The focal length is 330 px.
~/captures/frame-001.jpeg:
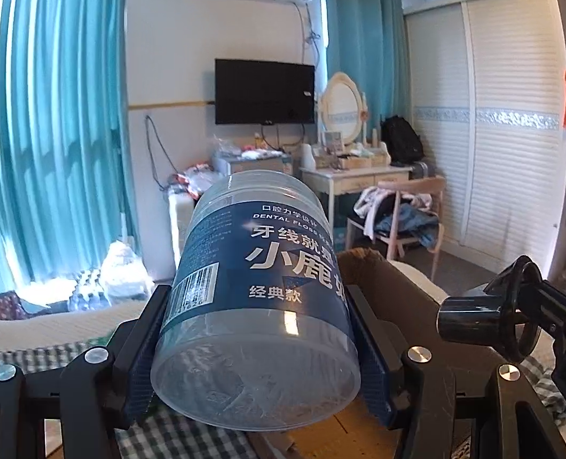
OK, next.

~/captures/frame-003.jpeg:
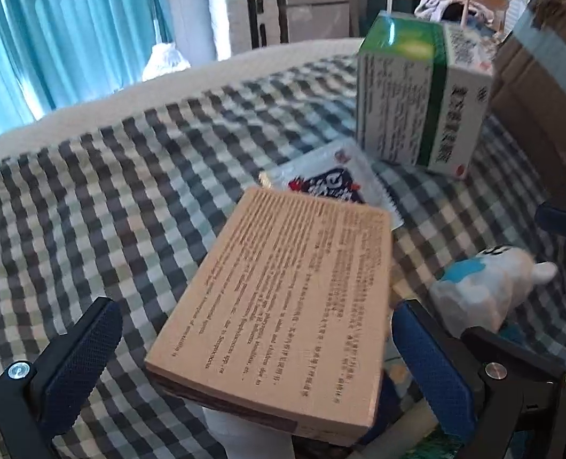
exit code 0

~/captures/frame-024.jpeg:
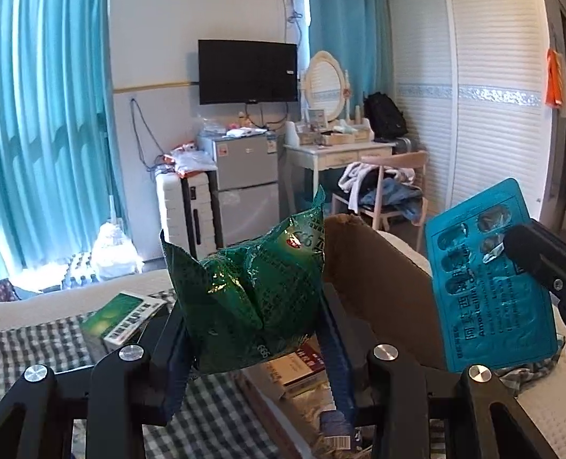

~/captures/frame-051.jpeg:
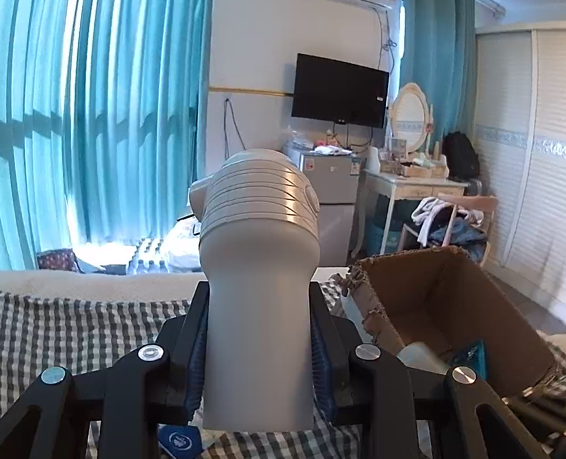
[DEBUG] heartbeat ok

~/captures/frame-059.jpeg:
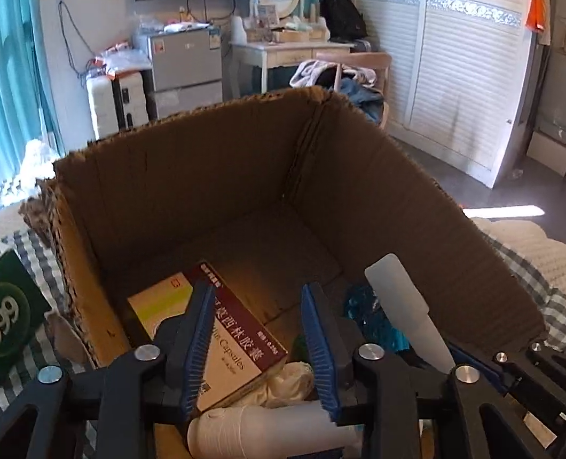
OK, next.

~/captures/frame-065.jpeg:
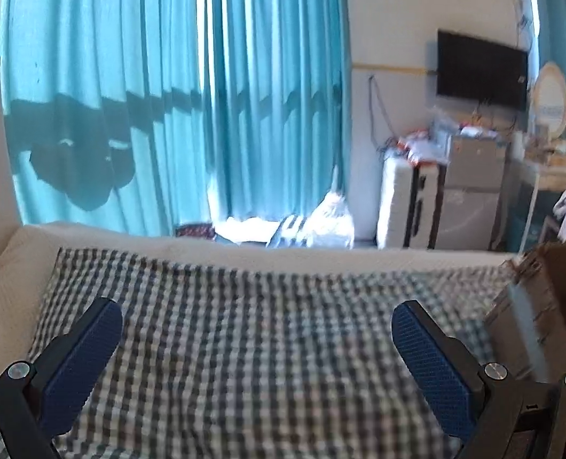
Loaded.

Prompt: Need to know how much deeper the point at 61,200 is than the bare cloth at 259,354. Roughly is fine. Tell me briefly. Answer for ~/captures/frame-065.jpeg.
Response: The point at 61,200 is farther by 0.5 m.

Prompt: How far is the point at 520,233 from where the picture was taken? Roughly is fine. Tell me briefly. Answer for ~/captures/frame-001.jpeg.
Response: I'd say 1.9 m.

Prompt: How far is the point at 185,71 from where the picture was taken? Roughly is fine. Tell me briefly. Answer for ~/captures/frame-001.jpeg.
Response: 1.8 m.

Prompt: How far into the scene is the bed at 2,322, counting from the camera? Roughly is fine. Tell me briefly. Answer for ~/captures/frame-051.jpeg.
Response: About 0.3 m.

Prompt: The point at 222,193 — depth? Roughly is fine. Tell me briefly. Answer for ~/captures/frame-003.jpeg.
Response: Close to 0.2 m.

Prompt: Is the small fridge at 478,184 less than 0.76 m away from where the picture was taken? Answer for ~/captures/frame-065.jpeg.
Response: nope

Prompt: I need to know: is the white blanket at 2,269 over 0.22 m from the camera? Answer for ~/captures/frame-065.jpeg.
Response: yep

